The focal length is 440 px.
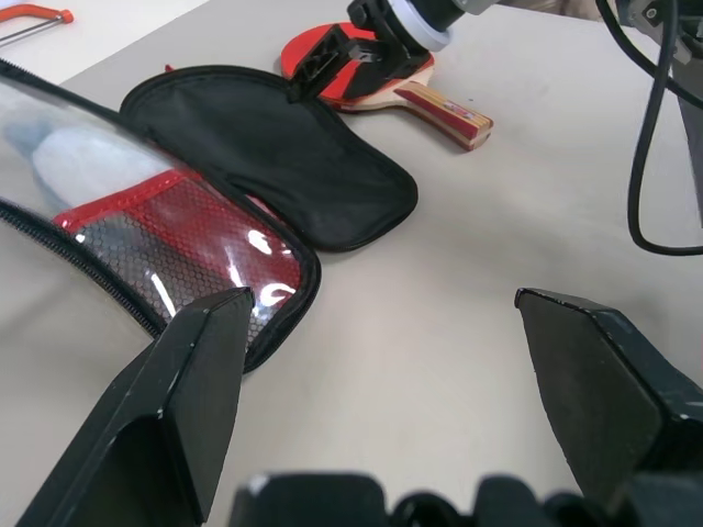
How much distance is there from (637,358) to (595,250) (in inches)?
10.46

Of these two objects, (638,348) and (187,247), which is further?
(187,247)

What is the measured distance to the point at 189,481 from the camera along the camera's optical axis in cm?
6.4

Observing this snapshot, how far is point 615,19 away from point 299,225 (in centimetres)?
23.3

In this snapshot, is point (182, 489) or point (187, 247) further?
point (187, 247)

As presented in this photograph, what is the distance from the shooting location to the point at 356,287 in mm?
278

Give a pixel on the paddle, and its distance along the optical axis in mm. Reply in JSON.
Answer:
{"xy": [412, 88], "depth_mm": 404}

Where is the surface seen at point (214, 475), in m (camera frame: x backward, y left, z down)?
(-0.073, 0.023, 0.036)

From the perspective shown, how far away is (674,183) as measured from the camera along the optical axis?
347 millimetres

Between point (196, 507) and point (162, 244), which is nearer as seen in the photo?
point (196, 507)

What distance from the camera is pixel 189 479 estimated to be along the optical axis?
6.4cm

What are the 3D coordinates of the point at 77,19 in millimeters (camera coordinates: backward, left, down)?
(-524, 336, -303)

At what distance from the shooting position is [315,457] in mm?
211

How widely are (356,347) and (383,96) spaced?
26.1 cm

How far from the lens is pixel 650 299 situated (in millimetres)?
273

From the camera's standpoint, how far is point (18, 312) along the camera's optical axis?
0.26 m

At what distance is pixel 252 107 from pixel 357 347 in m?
0.26

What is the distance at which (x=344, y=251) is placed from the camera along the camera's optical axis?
0.30 m
